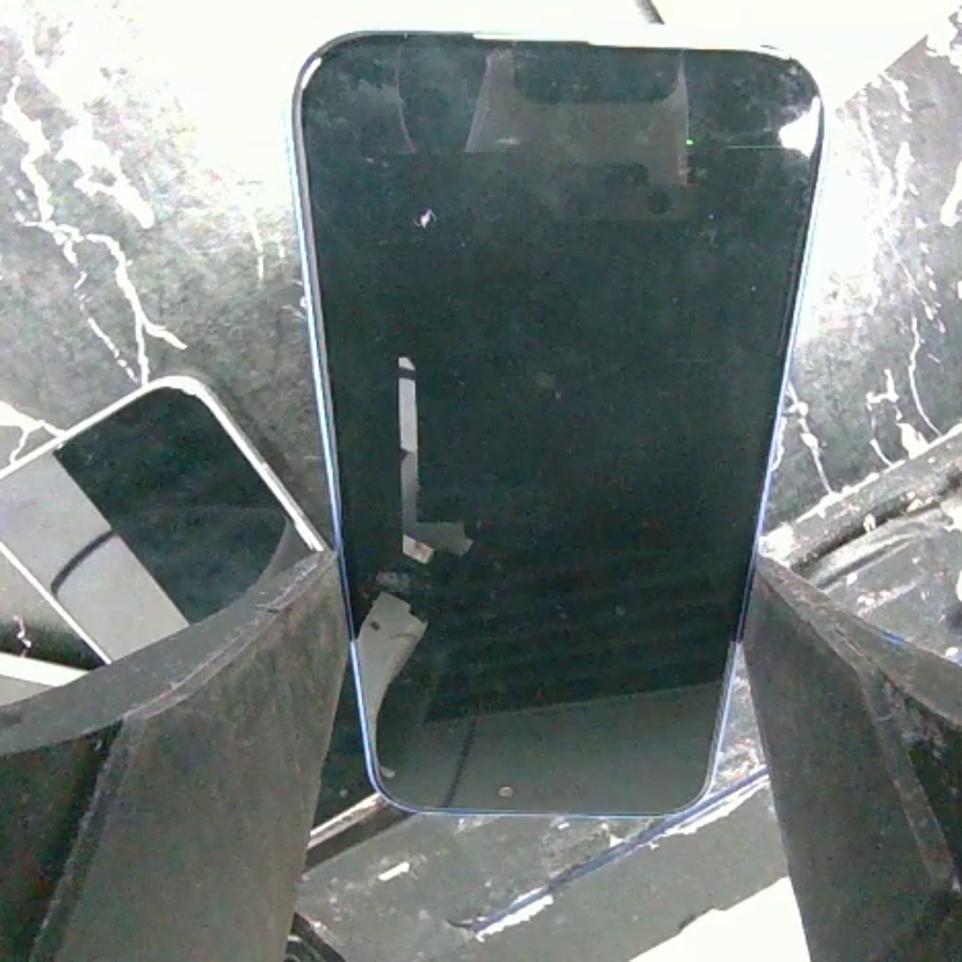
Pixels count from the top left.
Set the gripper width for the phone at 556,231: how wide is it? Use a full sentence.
To grasp the phone at 556,231, the gripper must open about 6.9cm.
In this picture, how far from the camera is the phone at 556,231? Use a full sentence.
In this image, the depth of the phone at 556,231 is roughly 10.8cm.
